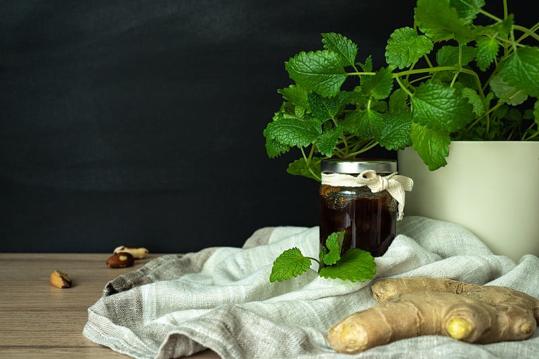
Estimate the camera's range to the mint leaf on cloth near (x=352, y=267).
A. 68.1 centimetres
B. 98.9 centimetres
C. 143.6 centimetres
A. 68.1 centimetres
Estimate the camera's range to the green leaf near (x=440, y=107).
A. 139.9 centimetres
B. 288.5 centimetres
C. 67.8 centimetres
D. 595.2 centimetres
C. 67.8 centimetres
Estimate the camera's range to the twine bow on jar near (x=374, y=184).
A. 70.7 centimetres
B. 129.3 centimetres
A. 70.7 centimetres
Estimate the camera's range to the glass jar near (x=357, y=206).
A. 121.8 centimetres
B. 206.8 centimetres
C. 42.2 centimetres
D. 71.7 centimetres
D. 71.7 centimetres
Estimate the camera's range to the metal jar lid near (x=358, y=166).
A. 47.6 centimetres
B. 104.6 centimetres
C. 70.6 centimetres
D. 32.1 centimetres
C. 70.6 centimetres
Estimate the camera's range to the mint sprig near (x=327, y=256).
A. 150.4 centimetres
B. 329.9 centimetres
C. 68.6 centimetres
C. 68.6 centimetres
